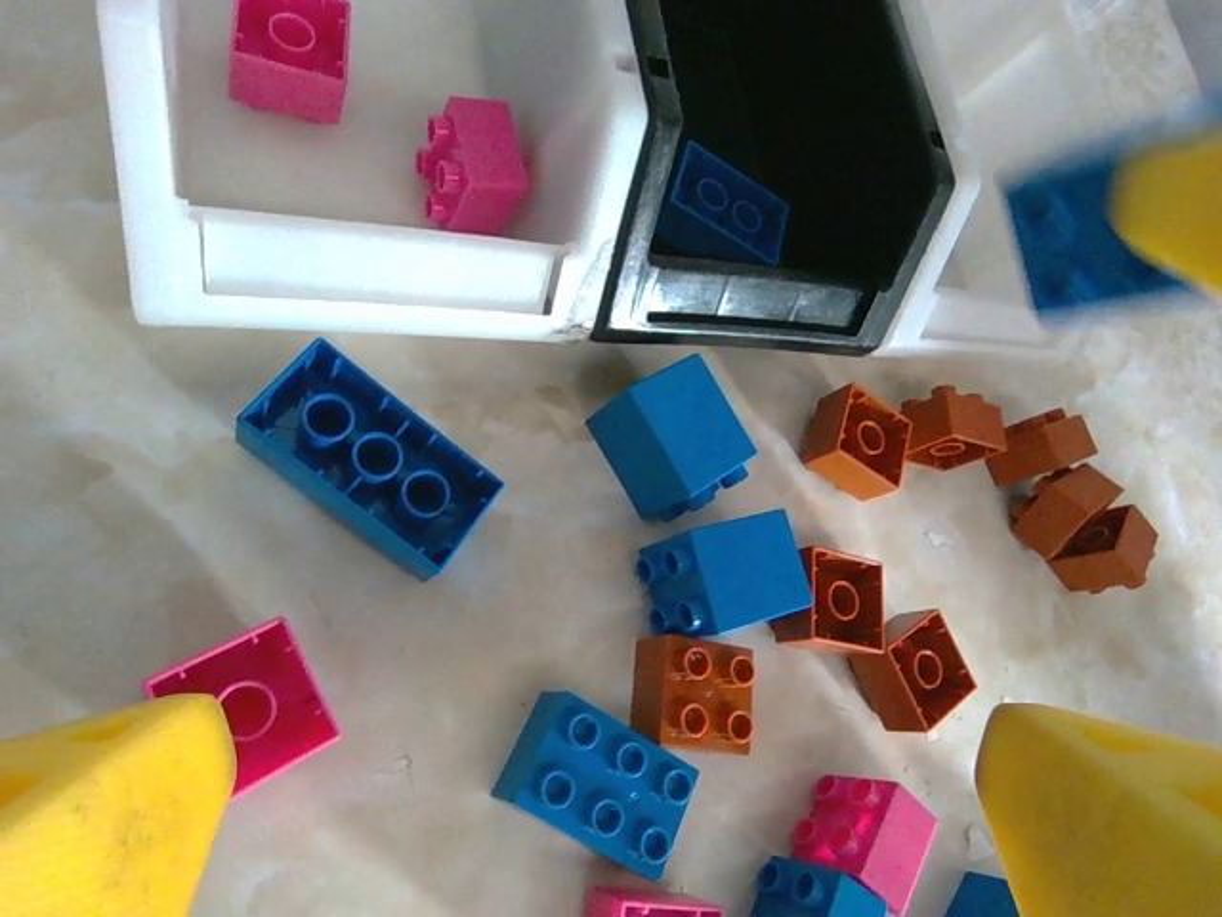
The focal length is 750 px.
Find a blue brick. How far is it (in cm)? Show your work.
Position in the image: (325, 425)
Opposite edges: (271, 383), (464, 537)
Size in pixels = √((464 − 271)² + (537 − 383)²) = 247 px
Actual size ≈ 6.4 cm
Depth = focal length × actual size ÷ size in pixels = 750 × 6.4 ÷ 247 = 19.4 cm
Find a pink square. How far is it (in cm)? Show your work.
Position in the image: (867, 830)
Opposite edges: (847, 873), (893, 781)
Size in pixels = √((893 − 847)² + (873 − 781)²) = 103 px
Actual size ≈ 3.1 cm
Depth = focal length × actual size ÷ size in pixels = 750 × 3.1 ÷ 103 = 22.6 cm
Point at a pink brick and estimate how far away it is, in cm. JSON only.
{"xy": [472, 163], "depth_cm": 22.3}
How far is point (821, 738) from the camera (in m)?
0.259
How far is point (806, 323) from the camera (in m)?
0.266
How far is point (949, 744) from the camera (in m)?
0.284
